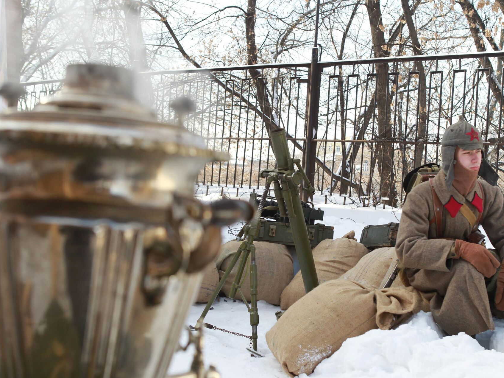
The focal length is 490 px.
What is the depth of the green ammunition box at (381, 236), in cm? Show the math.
Opposite edges: (360, 239), (397, 234)
True size ≈ 35.6 cm
Apparent size = √((397 − 360)² + (239 − 234)²) = 37 px
Depth = focal length × true size ÷ apparent size = 490 × 35.6 ÷ 37 = 471.5 cm
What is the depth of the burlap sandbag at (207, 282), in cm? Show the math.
Opposite edges: (214, 262), (203, 303)
True size ≈ 38.6 cm
Apparent size = √((214 − 203)² + (303 − 262)²) = 42 px
Depth = focal length × true size ÷ apparent size = 490 × 38.6 ÷ 42 = 450.3 cm
